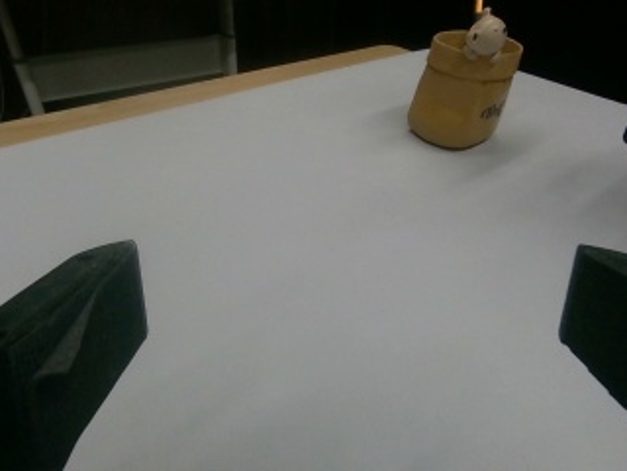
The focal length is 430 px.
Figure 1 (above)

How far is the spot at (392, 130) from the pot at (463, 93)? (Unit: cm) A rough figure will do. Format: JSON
{"value_cm": 7}
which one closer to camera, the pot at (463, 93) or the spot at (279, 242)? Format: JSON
{"value": "spot at (279, 242)"}
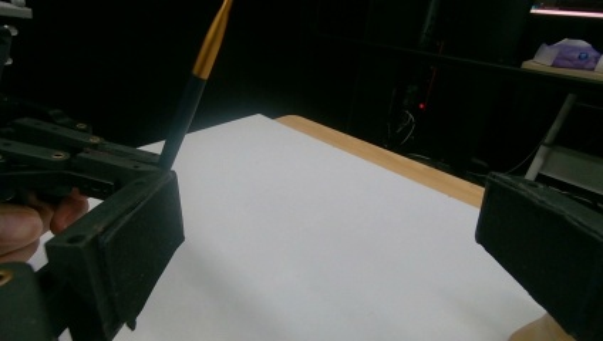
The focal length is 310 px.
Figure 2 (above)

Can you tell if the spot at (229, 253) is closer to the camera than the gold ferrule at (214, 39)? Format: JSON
{"value": false}
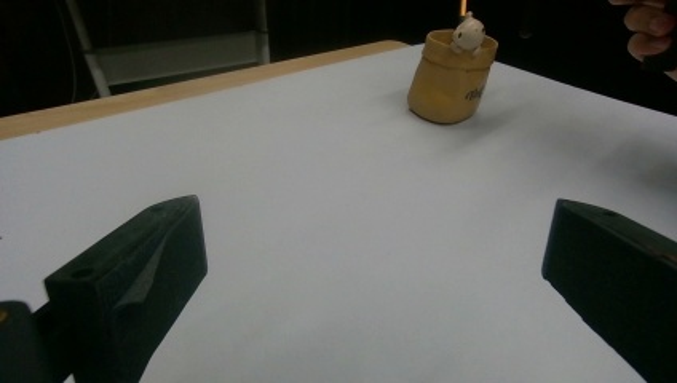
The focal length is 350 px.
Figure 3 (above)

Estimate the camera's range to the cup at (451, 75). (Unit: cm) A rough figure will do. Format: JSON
{"value_cm": 34}
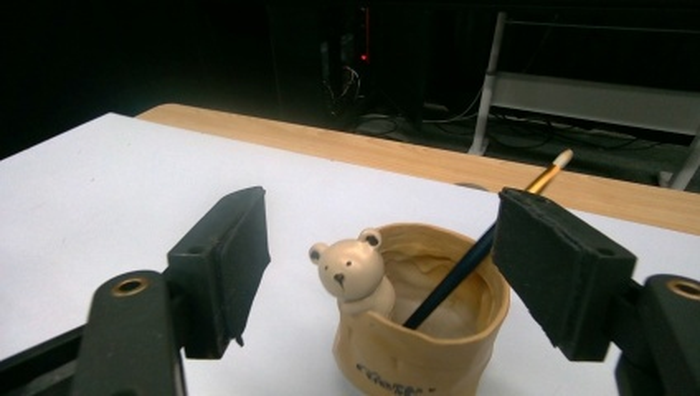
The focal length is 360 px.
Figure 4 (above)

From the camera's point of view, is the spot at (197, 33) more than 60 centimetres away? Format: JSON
{"value": true}
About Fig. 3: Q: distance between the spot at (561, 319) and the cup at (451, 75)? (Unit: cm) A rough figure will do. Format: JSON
{"value_cm": 23}
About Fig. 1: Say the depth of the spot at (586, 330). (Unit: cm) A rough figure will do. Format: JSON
{"value_cm": 9}
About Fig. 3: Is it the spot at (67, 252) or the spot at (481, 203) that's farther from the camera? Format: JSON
{"value": "spot at (481, 203)"}
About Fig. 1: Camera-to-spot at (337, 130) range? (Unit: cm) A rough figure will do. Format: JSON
{"value_cm": 38}
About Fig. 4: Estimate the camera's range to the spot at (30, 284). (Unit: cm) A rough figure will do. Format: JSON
{"value_cm": 28}
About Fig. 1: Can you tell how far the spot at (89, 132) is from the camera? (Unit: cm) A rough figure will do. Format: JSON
{"value_cm": 35}
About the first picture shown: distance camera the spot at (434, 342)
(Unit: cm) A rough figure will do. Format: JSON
{"value_cm": 21}
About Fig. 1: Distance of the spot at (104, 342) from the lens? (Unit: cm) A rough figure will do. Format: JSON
{"value_cm": 7}
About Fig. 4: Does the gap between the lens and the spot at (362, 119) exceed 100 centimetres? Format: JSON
{"value": true}
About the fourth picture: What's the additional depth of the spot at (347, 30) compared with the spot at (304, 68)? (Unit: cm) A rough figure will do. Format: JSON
{"value_cm": 36}
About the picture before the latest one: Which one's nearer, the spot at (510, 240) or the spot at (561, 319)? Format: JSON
{"value": "spot at (561, 319)"}
